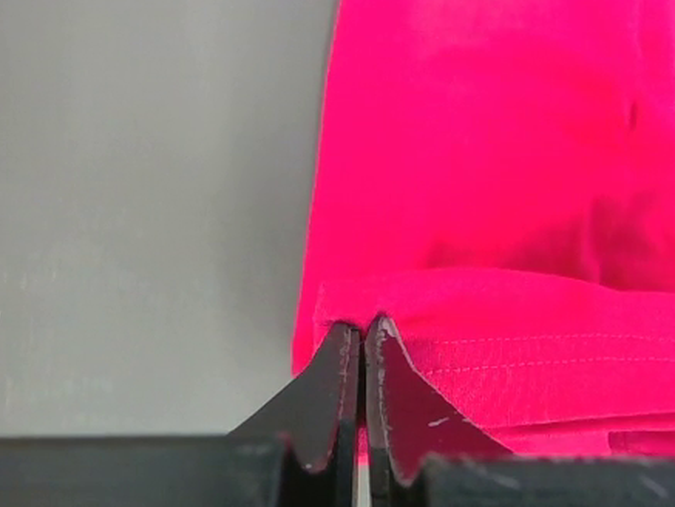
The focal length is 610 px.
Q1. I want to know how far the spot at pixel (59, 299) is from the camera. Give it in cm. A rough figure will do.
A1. 26cm.

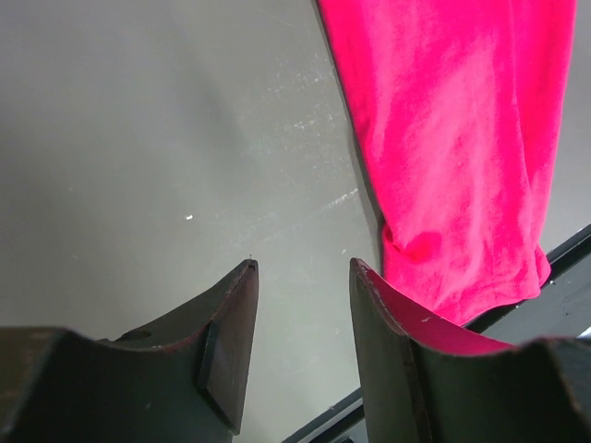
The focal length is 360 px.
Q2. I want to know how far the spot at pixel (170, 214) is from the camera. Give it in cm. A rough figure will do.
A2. 22cm.

